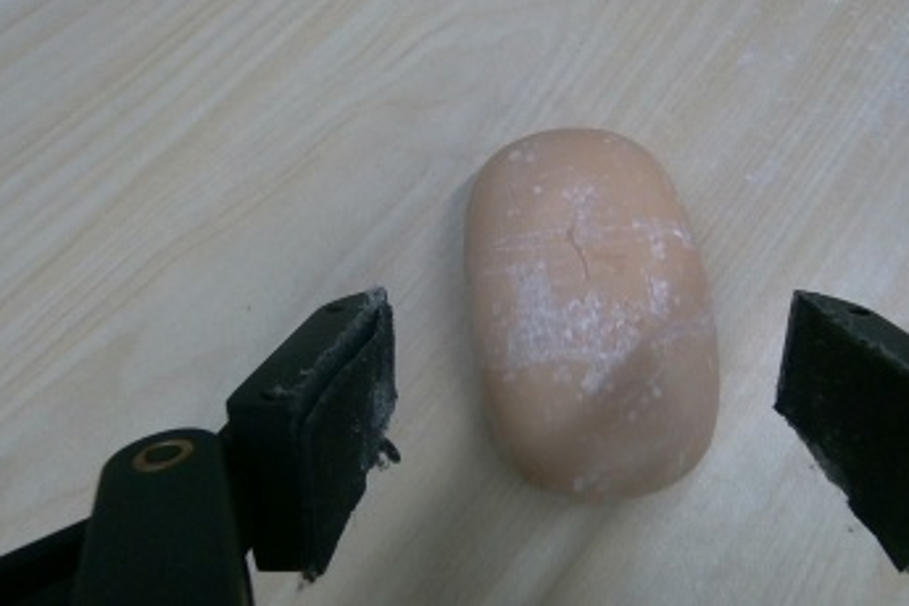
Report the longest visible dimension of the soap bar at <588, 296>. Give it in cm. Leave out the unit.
8.8
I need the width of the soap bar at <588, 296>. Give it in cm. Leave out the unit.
5.7
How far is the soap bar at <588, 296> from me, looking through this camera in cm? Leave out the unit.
12.9
